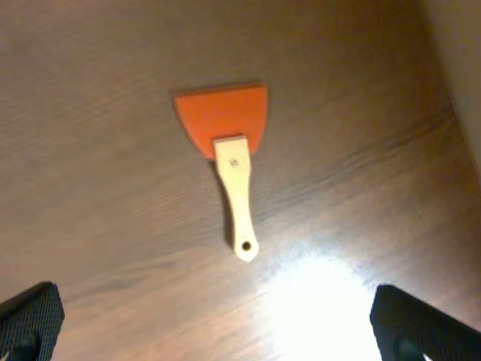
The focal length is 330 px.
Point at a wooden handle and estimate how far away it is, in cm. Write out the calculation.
Position in the image: (230, 146)
Opposite edges: (230, 137), (245, 260)
Apparent size = sqrt((245 - 230)^2 + (260 - 137)^2) = 124 px
Physical size: about 13.0 cm
Distance = focal length * physical size / apparent size = 330 * 13.0 / 124 = 34.6 cm
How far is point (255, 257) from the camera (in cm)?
36.1
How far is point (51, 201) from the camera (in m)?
0.330
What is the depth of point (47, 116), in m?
0.325
